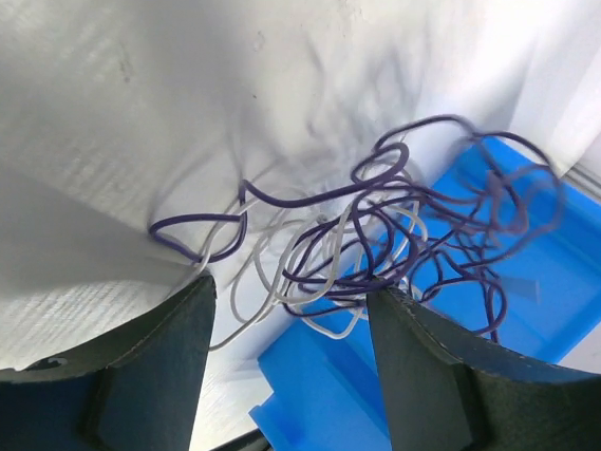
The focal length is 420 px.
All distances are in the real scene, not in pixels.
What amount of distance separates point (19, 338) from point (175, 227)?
1.90 inches

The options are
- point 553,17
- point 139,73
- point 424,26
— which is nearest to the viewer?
point 139,73

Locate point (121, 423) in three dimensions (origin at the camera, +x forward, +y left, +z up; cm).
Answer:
(7.0, 3.1, -3.4)

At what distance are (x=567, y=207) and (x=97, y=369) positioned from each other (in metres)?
0.239

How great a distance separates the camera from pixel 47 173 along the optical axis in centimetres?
7.8

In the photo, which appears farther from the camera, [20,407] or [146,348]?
[146,348]

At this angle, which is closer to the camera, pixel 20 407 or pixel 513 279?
pixel 20 407

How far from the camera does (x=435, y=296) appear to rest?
9.25 inches

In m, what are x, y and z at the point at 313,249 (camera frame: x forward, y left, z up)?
(0.185, -0.006, -0.011)

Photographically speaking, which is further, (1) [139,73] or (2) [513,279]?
(2) [513,279]

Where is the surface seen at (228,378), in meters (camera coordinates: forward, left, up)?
(0.252, 0.044, -0.094)

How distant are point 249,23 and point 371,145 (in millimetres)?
86

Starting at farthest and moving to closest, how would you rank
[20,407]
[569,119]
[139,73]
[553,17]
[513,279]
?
[569,119] > [513,279] > [553,17] > [139,73] > [20,407]

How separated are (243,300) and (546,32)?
197mm

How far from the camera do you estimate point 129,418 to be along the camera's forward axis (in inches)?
2.88

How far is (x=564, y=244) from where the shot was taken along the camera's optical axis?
8.68 inches

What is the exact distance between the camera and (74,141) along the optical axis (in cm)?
7.7

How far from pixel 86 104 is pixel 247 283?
11.1 centimetres

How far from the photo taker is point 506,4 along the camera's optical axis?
0.158 m

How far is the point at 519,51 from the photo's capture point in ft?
0.655

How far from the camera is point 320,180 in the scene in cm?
15.4

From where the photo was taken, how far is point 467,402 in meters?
0.062

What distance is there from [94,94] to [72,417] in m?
0.054
